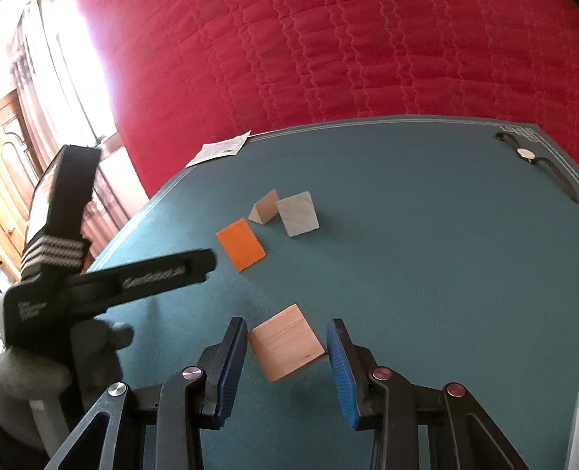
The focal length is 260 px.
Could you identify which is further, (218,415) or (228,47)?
(228,47)

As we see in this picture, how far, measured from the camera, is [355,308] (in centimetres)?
16.1

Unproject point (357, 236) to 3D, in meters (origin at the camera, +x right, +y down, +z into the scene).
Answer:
(0.058, 0.001, 0.214)

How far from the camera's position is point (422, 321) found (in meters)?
0.14

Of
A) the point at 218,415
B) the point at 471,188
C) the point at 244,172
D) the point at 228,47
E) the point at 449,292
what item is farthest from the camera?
the point at 228,47

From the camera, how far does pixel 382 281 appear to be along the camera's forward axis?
0.17 meters

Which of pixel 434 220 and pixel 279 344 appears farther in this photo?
pixel 434 220

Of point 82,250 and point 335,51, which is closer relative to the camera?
point 82,250

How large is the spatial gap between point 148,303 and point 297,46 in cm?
51.9

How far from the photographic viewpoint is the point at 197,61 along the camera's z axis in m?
0.50

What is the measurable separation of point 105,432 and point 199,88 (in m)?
0.69

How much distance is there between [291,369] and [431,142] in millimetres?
351

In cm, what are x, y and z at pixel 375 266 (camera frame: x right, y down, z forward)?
(6.4, 2.3, 18.3)

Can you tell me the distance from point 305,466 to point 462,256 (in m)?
0.18

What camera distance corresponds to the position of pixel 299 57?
43.5cm

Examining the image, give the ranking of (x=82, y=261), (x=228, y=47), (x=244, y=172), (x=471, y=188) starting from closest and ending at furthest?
(x=82, y=261) < (x=471, y=188) < (x=244, y=172) < (x=228, y=47)

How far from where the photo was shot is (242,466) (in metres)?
0.10

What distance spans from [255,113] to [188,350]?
533 mm

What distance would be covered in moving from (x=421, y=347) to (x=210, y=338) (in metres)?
0.15

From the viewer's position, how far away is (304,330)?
0.361 ft

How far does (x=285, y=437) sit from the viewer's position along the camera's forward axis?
0.11m

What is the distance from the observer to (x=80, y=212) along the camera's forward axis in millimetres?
105

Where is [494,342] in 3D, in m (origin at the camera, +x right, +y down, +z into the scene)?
(0.124, 0.060, 0.107)
